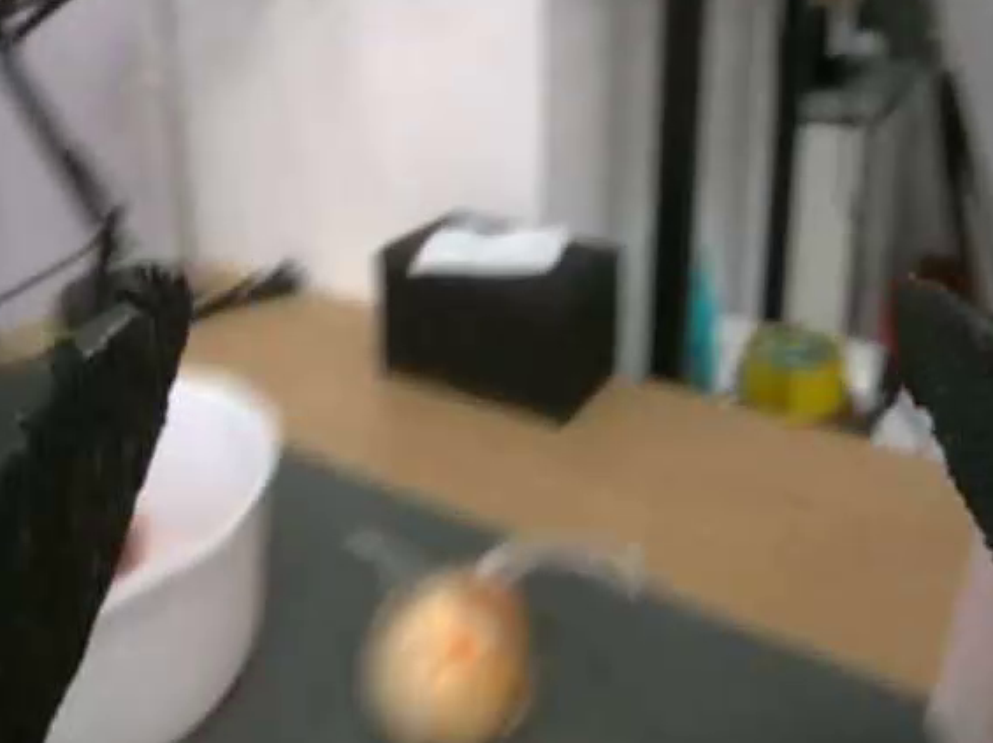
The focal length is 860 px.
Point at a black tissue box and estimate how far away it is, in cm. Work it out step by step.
Location: (519, 341)
Edges: (382, 289), (616, 340)
Apparent size = √((616 − 382)² + (340 − 289)²) = 239 px
Actual size ≈ 22.3 cm
Distance = focal length × actual size / apparent size = 860 × 22.3 / 239 = 80.2 cm
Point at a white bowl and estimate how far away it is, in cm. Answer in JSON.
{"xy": [180, 613], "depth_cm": 42.7}
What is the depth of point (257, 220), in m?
1.08
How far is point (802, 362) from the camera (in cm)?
106.4
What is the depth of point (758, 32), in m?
1.32
